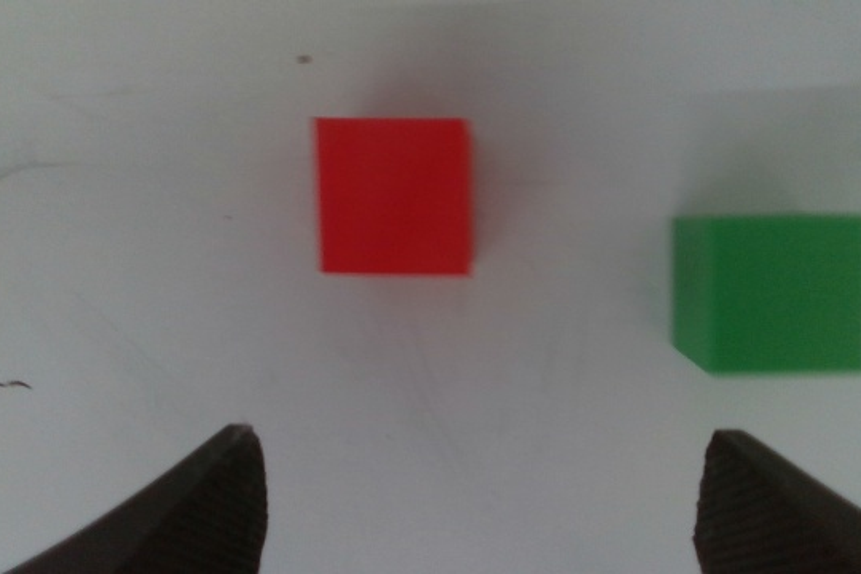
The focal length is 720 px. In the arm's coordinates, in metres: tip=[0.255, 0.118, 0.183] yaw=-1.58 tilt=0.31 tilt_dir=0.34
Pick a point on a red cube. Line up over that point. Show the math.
Red cube: at (394, 195)
Going straight down, the gripper lands at: (505, 340)
Error right in the image ~ -0.033 m
Error up in the image ~ 0.053 m
Image right, in the arm's axes = (cos(yaw), sin(yaw)) = (cos(-1.58), sin(-1.58)) = (-0.009, -1.000)
Image up, in the arm's axes = (-sin(yaw), cos(yaw)) = (1.000, -0.009)
Move = error right * image right + error up * image up = -0.033 * (-0.009, -1.000) + 0.053 * (1.000, -0.009) = (0.053, 0.033) m
Target = tip + move = (0.255, 0.118) + (0.053, 0.033) = (0.308, 0.151) m
Length of the move = sqrt(0.053**2 + 0.033**2) = 0.062 m
Lined up to begin with (within 0.02 m)? 0.062 >= 0.02, so no
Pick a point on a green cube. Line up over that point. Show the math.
Green cube: at (770, 290)
Going straight down, the gripper lands at: (505, 340)
Error right in the image ~ 0.084 m
Error up in the image ~ 0.024 m
Image right, in the arm's axes = (cos(yaw), sin(yaw)) = (cos(-1.58), sin(-1.58)) = (-0.009, -1.000)
Image up, in the arm's axes = (-sin(yaw), cos(yaw)) = (1.000, -0.009)
Move = error right * image right + error up * image up = 0.084 * (-0.009, -1.000) + 0.024 * (1.000, -0.009) = (0.023, -0.084) m
Target = tip + move = (0.255, 0.118) + (0.023, -0.084) = (0.278, 0.034) m
Length of the move = sqrt(0.023**2 + (-0.084)**2) = 0.087 m
Lined up to begin with (within 0.02 m)? 0.087 >= 0.02, so no
